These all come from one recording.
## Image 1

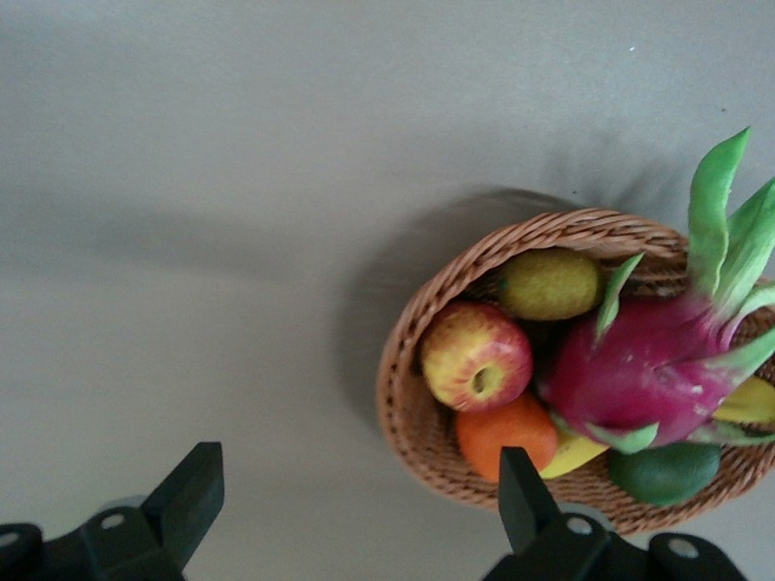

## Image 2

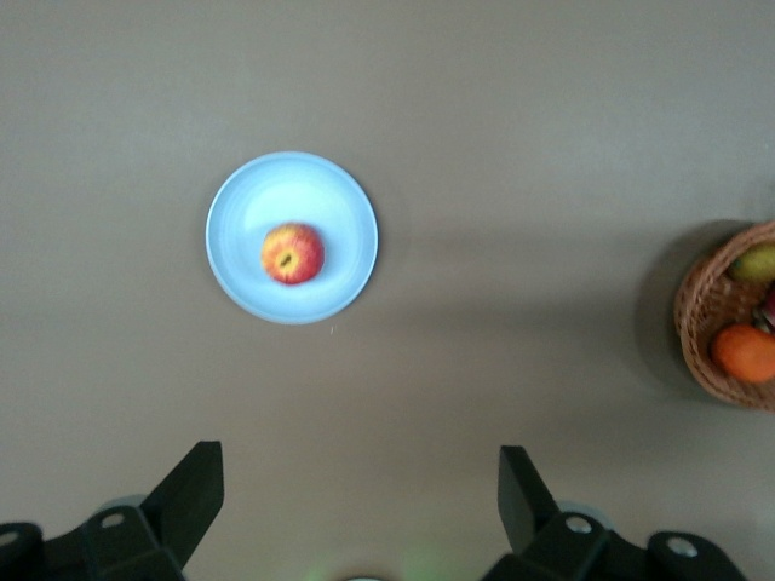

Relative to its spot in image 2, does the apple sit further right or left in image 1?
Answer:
right
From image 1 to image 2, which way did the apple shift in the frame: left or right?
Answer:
left
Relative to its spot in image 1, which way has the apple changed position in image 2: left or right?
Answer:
left
